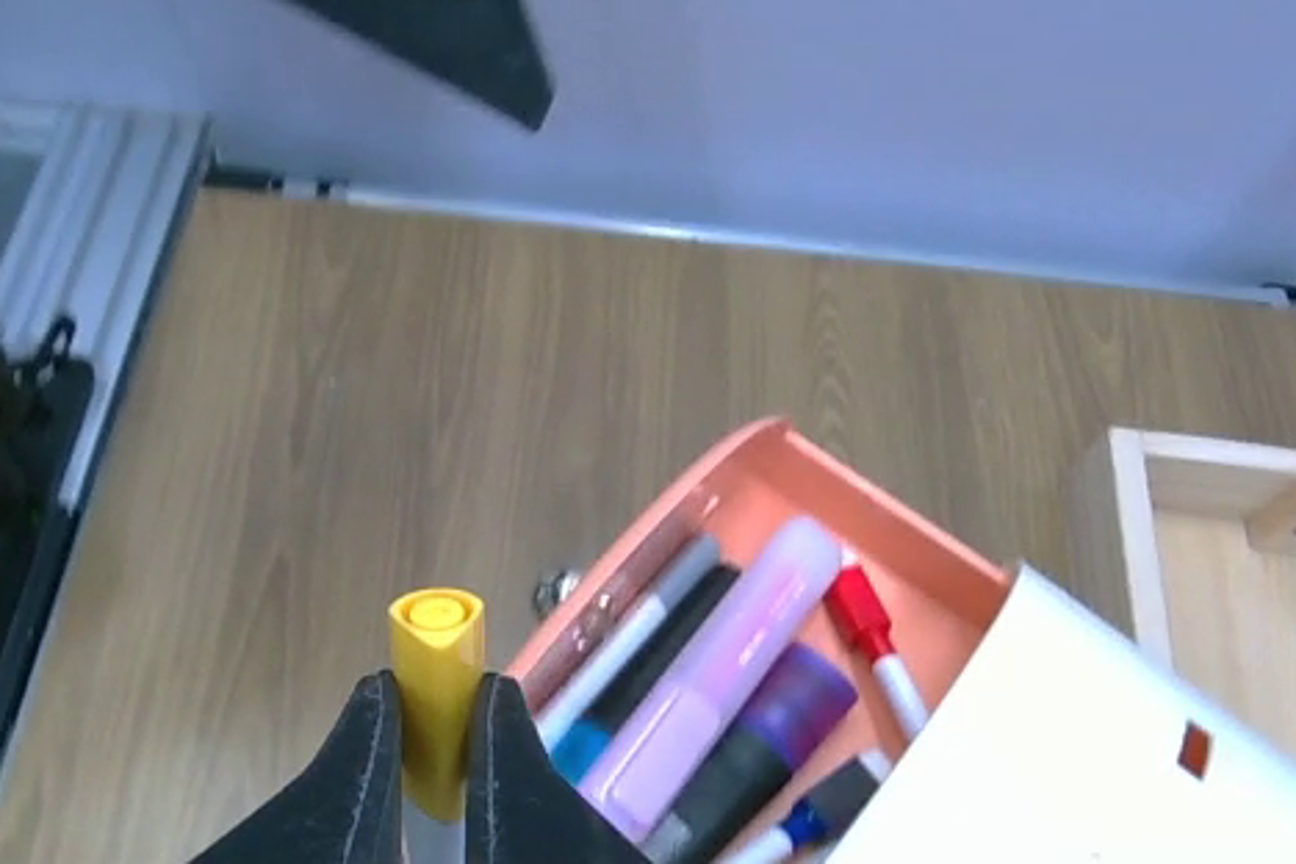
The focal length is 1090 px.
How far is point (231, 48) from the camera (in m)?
0.637
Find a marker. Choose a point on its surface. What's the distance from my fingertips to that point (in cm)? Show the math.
Where the fingertips would meet: pixel (444, 703), depth ~ 14.9 cm
Marker: pixel (677, 726), depth ~ 30.1 cm
Forward = object depth - fingertip depth = 30.1 - 14.9 = 15.2 cm
Right of the fingertips ~ 5.8 cm
Down from the fingertips ~ 2.7 cm
Total distance = sqrt(forward**2 + right**2 + down**2) = sqrt(15.2**2 + 5.8**2 + 2.7**2) = 16.5 cm
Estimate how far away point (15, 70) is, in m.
0.669
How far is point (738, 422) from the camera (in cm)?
59.5
